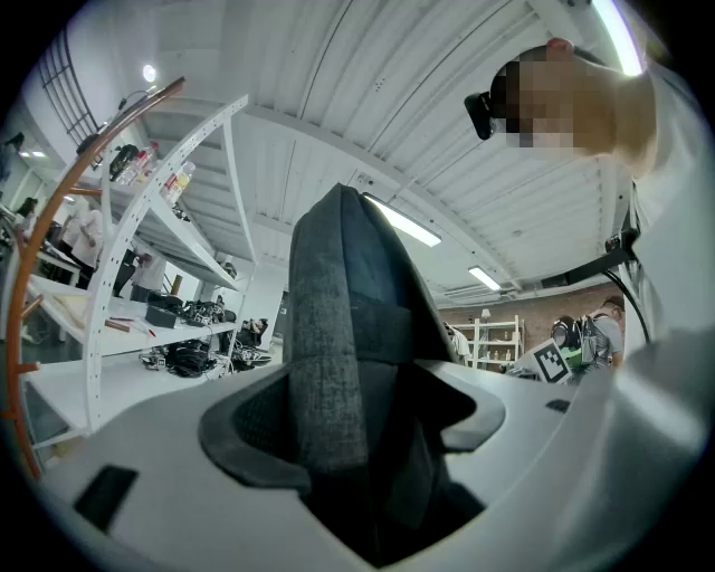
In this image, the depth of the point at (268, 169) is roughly 5.7ft.
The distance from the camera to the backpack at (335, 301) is 0.3ft.
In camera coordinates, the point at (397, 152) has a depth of 4.5ft.
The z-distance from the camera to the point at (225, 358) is 4.7ft.
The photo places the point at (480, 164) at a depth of 4.0ft.
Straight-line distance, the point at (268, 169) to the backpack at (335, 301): 8.1ft.
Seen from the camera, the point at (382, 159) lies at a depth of 4.8ft.
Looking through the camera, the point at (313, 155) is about 5.0ft away.
